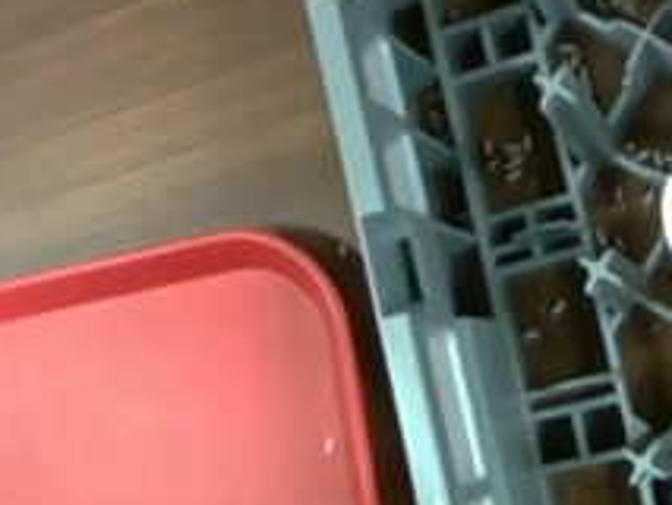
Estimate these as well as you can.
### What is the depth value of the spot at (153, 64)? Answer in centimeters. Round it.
The z-distance from the camera to the spot at (153, 64) is 44 cm.

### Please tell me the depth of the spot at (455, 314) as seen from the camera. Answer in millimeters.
The camera is separated from the spot at (455, 314) by 318 mm.

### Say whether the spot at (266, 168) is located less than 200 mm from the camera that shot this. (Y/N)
N

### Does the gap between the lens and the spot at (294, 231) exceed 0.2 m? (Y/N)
Y

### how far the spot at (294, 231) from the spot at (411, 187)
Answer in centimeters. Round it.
Going straight from the spot at (294, 231) to the spot at (411, 187) covers 10 cm.

